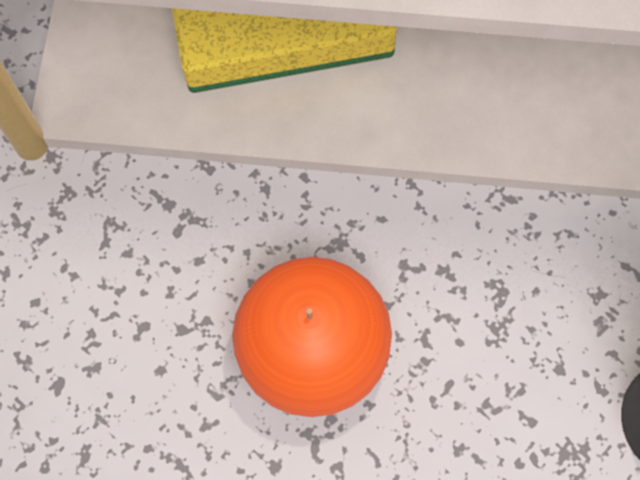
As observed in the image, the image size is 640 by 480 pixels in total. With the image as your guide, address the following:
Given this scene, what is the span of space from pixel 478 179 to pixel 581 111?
0.065m

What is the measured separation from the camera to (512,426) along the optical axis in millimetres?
568

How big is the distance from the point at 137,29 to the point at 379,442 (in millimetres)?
255

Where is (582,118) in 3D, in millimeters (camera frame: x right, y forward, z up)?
(136, 608, 63)

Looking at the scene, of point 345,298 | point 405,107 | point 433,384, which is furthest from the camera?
point 405,107

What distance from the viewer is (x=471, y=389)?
575mm

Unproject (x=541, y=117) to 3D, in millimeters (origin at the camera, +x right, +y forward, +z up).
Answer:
(115, 609, 64)

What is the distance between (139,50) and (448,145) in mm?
173

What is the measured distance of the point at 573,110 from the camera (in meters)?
0.610

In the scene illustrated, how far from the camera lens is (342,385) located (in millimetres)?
521

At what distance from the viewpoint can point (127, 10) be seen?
25.01 inches

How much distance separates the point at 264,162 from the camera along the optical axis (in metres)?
0.611

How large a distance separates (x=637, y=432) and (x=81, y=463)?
264 millimetres

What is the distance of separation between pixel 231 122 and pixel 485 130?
0.433 feet

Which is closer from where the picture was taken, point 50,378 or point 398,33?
point 50,378

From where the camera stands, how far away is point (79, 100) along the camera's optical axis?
2.029 ft

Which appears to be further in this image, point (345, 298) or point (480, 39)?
point (480, 39)

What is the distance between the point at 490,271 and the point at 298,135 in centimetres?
12.1

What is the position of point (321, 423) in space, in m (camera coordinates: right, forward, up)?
(0.001, 0.571, -0.089)

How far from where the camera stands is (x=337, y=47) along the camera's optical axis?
1.967 feet

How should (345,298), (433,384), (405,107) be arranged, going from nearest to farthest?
(345,298) < (433,384) < (405,107)

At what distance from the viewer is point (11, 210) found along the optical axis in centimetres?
61.1
